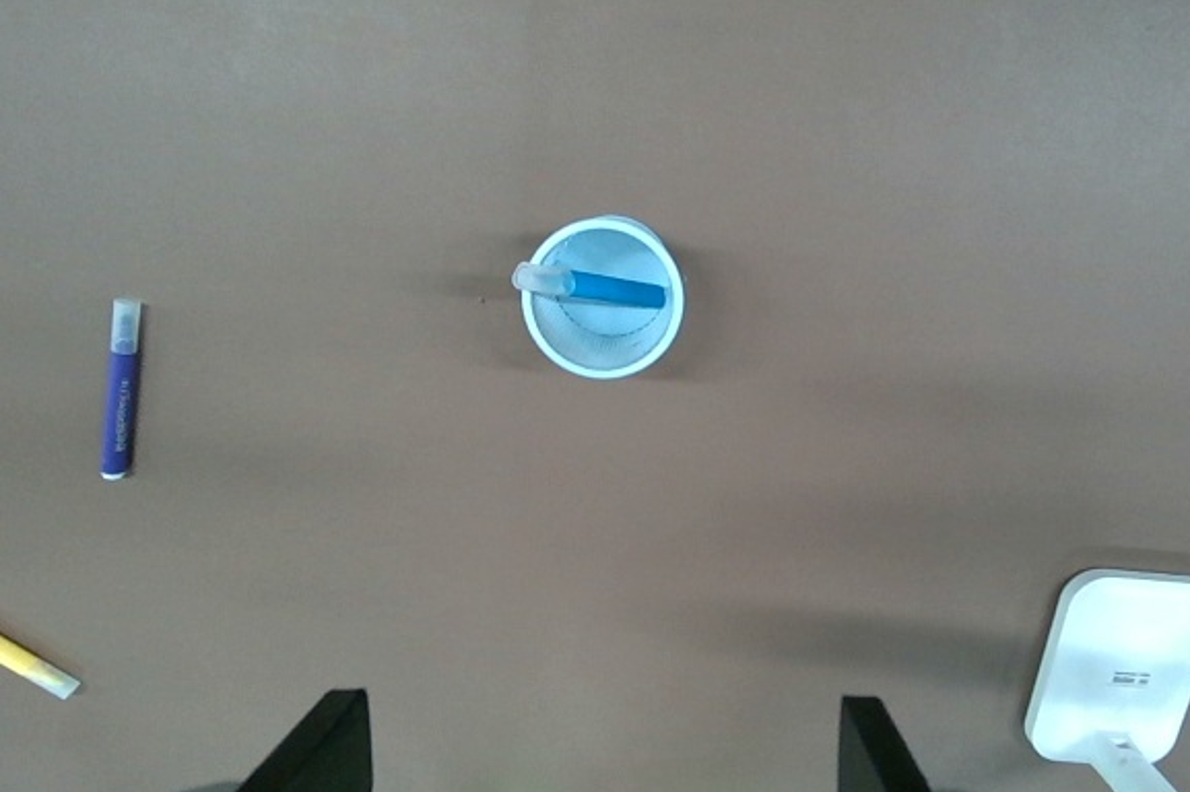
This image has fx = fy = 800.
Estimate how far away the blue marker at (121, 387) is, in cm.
58.3
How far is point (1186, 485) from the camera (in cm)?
58.7
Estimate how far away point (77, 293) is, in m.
0.538
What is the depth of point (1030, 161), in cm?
51.8
